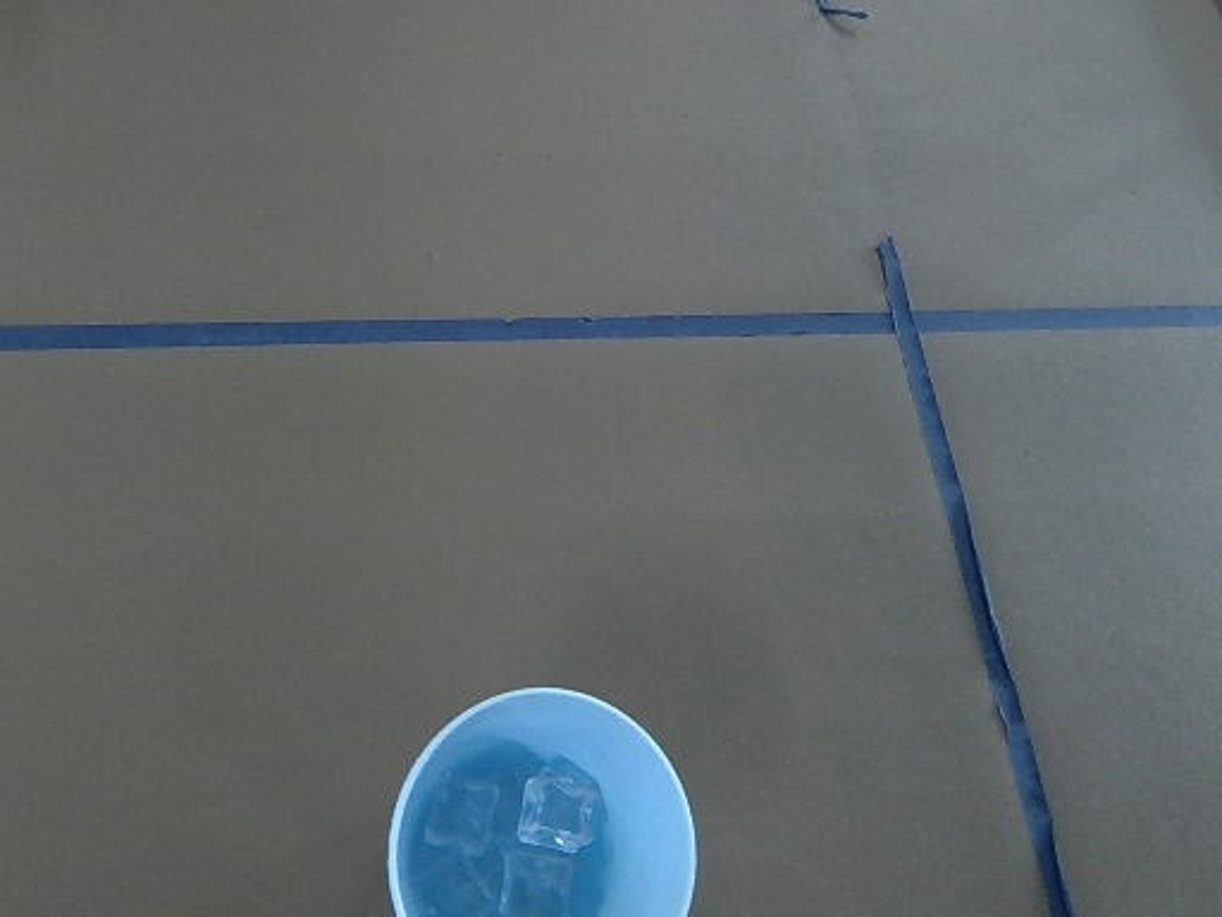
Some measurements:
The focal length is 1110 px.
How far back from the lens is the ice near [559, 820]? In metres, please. 0.328
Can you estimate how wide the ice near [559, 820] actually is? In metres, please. 0.022
